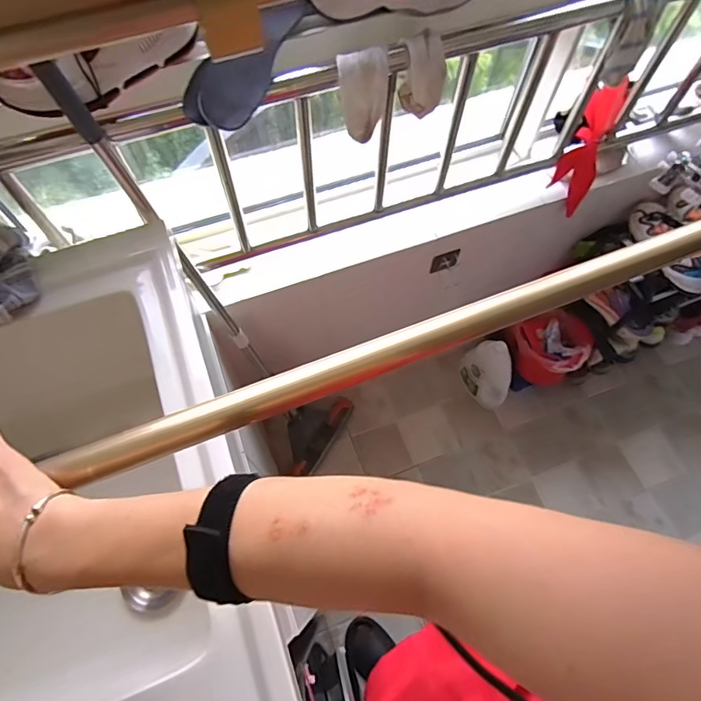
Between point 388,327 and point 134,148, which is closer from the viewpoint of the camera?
point 134,148

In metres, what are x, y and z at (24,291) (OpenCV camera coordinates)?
(-0.430, -0.077, 0.613)

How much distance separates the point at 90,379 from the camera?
28.84 inches

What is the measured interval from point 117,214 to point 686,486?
1.835m

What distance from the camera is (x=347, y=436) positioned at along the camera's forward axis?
1587 mm

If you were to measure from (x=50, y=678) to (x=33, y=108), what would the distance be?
30.19 inches

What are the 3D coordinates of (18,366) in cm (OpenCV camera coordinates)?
(-47.8, 2.3, 66.8)

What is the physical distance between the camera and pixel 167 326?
597 millimetres

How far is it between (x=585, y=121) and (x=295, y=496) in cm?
112.7

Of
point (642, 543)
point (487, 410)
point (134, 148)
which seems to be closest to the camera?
point (642, 543)

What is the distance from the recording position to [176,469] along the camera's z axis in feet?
1.720

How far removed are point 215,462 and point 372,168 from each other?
2.007 feet

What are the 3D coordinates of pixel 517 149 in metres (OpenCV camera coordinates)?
(0.384, -0.461, 1.094)

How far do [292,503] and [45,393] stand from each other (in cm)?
63.0

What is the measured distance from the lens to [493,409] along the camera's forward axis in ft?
5.403

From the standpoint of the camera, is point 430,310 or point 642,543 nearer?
point 642,543

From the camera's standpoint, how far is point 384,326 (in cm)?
123.6

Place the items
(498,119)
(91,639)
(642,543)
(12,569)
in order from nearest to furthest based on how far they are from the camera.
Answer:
(642,543) < (12,569) < (91,639) < (498,119)

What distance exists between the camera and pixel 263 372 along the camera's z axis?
3.593ft

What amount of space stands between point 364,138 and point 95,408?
58.6cm

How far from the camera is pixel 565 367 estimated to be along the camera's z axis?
1348 millimetres

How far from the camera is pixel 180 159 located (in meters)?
1.019

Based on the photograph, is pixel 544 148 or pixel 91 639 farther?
pixel 544 148
